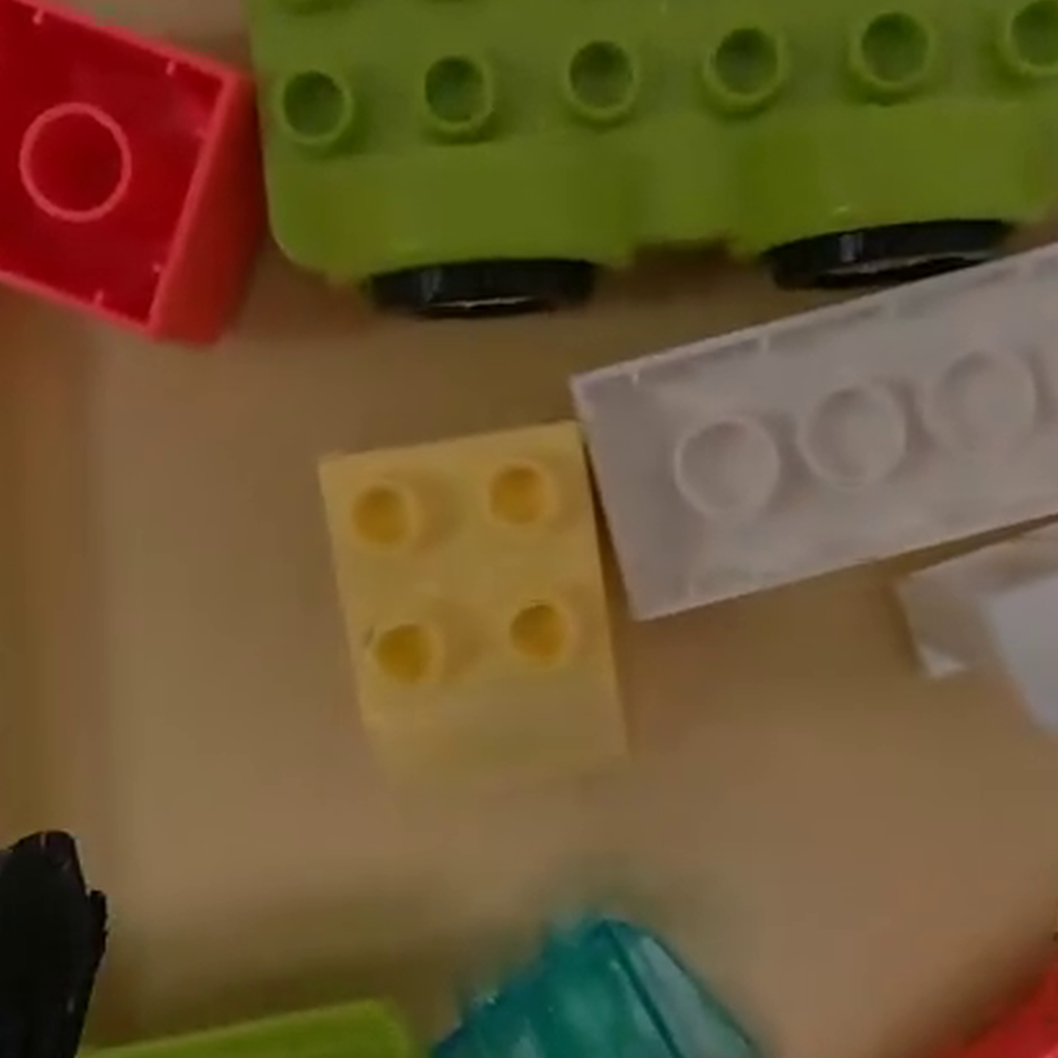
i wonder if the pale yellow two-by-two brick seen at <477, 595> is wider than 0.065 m no
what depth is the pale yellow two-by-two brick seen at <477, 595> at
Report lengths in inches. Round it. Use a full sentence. The z-distance from the camera to the pale yellow two-by-two brick seen at <477, 595> is 5 in.
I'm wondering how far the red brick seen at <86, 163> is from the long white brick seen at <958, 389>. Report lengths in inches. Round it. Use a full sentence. The vector from the long white brick seen at <958, 389> to the red brick seen at <86, 163> has a length of 4 in.
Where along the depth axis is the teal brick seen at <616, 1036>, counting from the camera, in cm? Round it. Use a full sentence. Measured from the camera, the teal brick seen at <616, 1036> is 14 cm away.
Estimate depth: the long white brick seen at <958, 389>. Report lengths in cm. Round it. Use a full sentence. The distance from the camera to the long white brick seen at <958, 389> is 13 cm.
